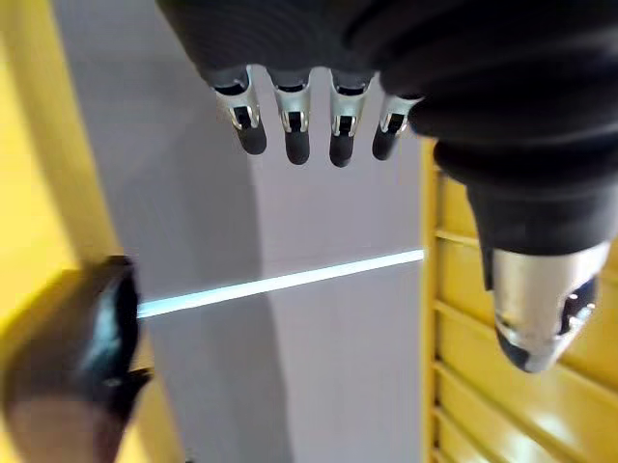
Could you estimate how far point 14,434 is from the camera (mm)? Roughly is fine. 102 mm
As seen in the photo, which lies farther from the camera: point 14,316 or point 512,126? point 14,316
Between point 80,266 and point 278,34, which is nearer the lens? point 278,34
